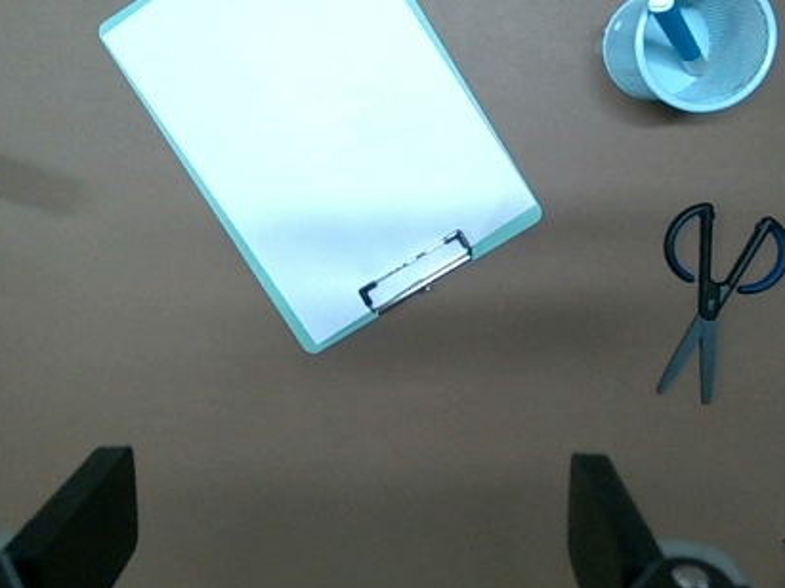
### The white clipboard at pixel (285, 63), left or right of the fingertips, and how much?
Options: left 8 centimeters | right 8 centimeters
left 8 centimeters

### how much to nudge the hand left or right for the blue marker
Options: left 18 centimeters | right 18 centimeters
right 18 centimeters

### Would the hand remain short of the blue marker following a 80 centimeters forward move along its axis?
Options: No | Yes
No

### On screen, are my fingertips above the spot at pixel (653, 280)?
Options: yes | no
no

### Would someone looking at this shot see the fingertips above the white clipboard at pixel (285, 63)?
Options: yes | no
no

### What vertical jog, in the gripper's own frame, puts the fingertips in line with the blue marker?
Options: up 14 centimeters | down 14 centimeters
up 14 centimeters

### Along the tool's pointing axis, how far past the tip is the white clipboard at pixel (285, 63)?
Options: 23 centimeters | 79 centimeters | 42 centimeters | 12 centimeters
42 centimeters

